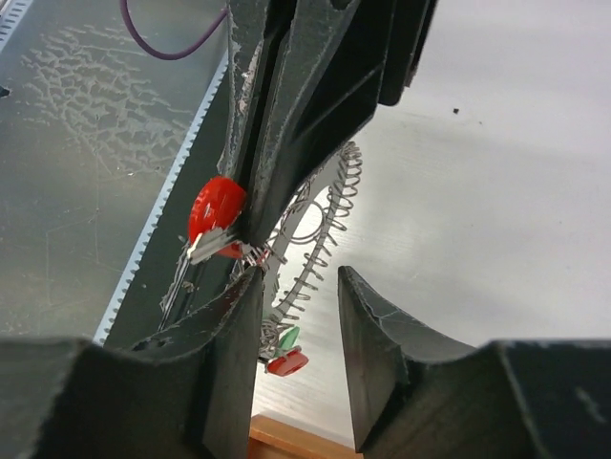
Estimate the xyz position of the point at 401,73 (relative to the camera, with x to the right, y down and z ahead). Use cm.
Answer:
(3.6, -5.9, 13.9)

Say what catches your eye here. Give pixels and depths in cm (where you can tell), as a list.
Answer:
- red key (216,207): 10.6 cm
- keyring (319,235)
- green key (290,337)

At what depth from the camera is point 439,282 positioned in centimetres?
35.3

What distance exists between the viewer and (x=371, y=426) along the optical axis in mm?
78

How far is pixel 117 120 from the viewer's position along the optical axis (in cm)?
46.0

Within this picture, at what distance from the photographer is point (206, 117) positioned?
0.44 meters

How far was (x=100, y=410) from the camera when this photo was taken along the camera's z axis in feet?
0.11

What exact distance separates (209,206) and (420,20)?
0.09 metres

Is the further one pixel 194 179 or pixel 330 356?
pixel 194 179

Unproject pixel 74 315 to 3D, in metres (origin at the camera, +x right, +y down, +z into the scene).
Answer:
(-0.246, 0.090, 0.394)

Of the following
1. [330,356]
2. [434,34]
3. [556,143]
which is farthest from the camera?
[434,34]

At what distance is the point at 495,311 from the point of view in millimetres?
339

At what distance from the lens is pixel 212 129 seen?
1.431 ft

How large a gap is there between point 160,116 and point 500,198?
15.57 inches

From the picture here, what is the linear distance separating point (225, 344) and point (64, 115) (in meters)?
0.52

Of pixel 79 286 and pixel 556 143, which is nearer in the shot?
pixel 556 143

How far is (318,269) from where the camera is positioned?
37.5cm

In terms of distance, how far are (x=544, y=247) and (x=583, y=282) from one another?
0.04 meters
